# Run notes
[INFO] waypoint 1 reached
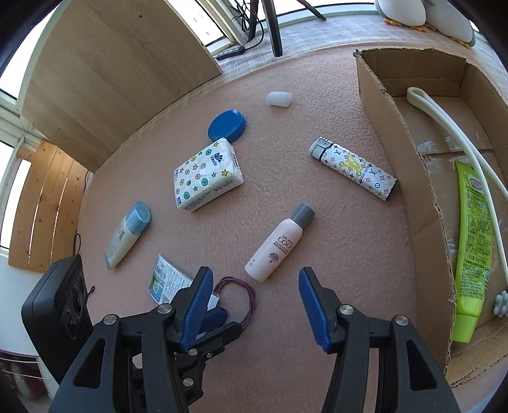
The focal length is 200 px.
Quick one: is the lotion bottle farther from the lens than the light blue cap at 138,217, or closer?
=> closer
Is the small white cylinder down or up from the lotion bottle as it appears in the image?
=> up
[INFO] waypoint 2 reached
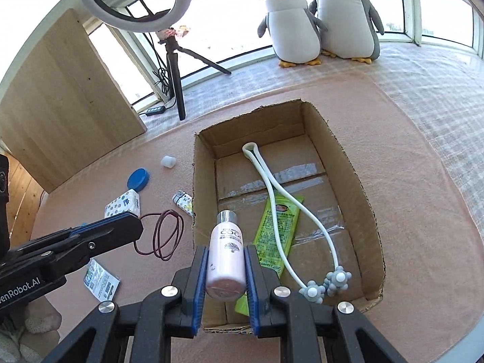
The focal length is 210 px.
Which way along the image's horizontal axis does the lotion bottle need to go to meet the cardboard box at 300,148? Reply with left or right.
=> right
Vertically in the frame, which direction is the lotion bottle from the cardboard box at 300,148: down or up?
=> down
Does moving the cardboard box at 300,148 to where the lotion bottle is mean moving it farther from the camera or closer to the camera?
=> closer
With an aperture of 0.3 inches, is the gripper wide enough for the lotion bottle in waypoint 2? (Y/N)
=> N
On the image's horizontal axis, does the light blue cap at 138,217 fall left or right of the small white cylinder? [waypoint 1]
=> left
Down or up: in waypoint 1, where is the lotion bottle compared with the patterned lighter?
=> down
